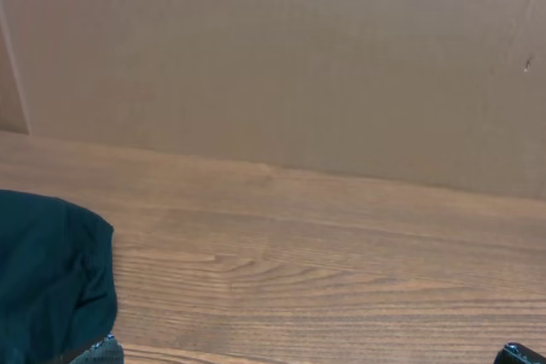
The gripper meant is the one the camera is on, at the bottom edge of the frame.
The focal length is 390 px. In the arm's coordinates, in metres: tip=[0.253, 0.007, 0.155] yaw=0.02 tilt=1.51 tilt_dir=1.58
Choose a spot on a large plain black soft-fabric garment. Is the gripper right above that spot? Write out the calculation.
Large plain black soft-fabric garment: pixel (21, 295)
Spot straight below the gripper: below the picture
Error right in the picture ≈ -0.197 m
Error up in the picture ≈ 0.156 m
Picture right, in the arm's axes = (cos(yaw), sin(yaw)) = (cos(0.02), sin(0.02)) = (1.000, 0.020)
Picture up, in the arm's axes = (-sin(yaw), cos(yaw)) = (-0.020, 1.000)
Move = error right × picture right + error up × picture up = -0.197 × (1.000, 0.020) + 0.156 × (-0.020, 1.000) = (-0.200, 0.152) m
New position = tip + move = (0.253, 0.007) + (-0.200, 0.152) = (0.053, 0.159) m
Length of the move = √((-0.200)² + 0.152²) = 0.251 m
Lined up (within 0.02 m)? 0.251 ≥ 0.02, so no
